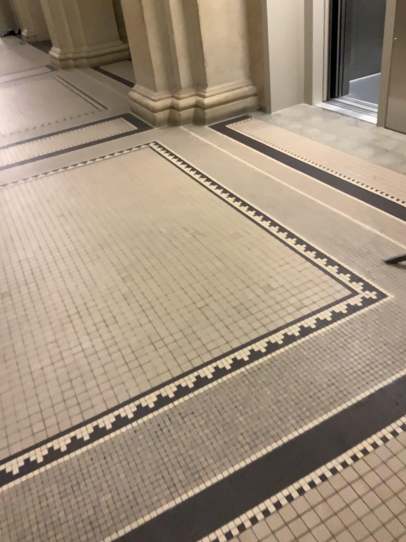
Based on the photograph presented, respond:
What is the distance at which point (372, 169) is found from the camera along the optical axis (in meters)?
2.99

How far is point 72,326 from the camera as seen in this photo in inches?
80.2

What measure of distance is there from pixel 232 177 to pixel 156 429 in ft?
6.57

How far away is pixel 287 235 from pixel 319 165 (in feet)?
3.09

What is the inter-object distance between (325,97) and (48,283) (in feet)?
10.8

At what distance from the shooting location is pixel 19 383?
179cm

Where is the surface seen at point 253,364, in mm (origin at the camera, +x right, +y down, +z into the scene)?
(197, 377, 1730)

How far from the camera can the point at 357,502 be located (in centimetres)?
127

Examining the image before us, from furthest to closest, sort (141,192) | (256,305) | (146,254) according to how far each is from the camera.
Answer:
(141,192) → (146,254) → (256,305)

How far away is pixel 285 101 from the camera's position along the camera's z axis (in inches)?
165

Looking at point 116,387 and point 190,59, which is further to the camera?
point 190,59

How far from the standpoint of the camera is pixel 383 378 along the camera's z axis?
1.59m

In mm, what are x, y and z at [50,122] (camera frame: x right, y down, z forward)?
(-1621, -1524, 4859)

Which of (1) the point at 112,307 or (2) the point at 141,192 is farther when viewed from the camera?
(2) the point at 141,192

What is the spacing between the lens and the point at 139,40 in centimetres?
402

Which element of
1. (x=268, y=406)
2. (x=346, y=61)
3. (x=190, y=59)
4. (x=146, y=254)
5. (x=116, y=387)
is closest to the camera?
(x=268, y=406)

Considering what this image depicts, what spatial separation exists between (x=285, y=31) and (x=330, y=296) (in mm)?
2837

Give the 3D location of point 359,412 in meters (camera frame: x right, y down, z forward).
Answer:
(0.52, 0.49, 1.51)

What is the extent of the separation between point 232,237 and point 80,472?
1.45 meters

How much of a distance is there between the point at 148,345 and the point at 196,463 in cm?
59

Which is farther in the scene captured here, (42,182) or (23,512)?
(42,182)

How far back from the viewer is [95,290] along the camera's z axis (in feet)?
7.36

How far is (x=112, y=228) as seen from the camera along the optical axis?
2.75 m
